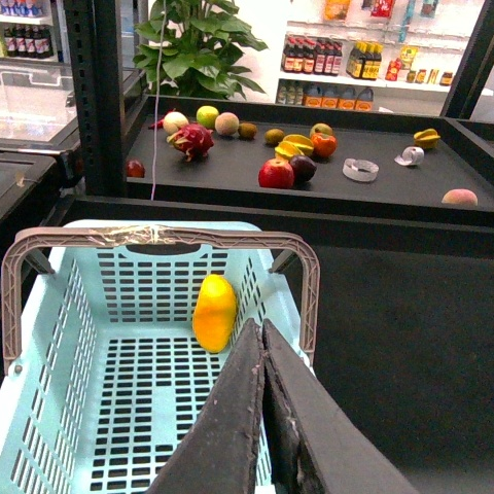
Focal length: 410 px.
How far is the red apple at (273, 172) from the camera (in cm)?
113.4
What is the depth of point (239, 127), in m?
1.512
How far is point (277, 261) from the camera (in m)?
0.491
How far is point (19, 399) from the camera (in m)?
0.352
